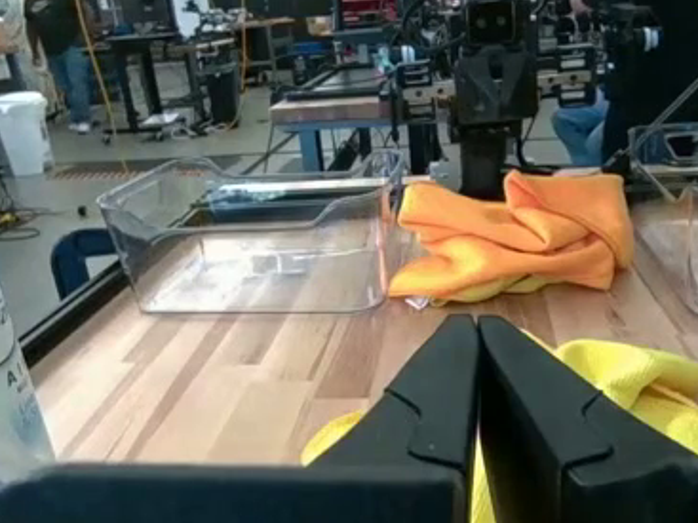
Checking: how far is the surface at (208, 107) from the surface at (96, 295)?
About 4.34 metres.
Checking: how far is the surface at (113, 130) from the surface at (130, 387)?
About 4.54 metres.
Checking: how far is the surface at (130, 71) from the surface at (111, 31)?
About 0.28 metres.
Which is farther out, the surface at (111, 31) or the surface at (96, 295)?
The surface at (111, 31).
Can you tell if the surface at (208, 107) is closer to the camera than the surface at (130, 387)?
Nope.
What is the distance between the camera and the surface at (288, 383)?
About 0.45 metres.
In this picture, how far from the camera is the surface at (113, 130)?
About 4.63 metres.
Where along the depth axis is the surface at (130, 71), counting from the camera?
About 4.52 metres.
